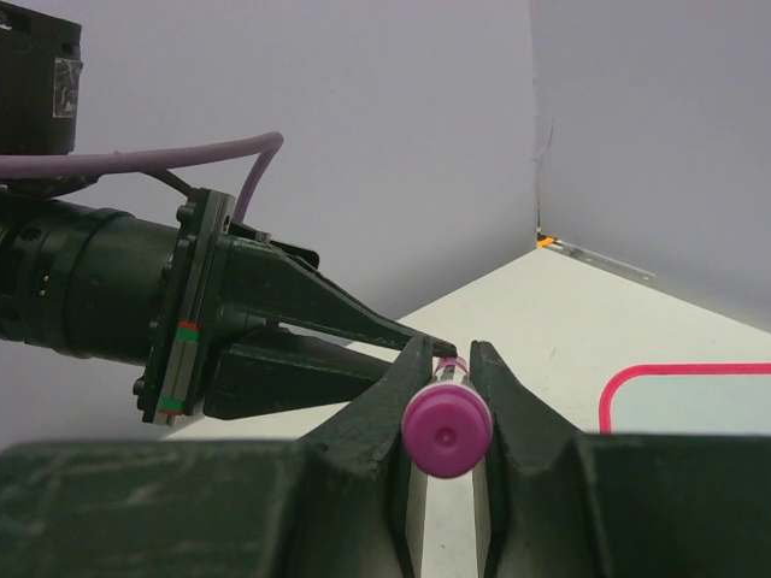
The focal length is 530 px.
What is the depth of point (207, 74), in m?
0.49
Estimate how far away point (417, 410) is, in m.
0.08
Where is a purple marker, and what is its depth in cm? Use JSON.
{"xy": [448, 420], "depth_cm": 8.0}
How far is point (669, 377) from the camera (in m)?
0.27
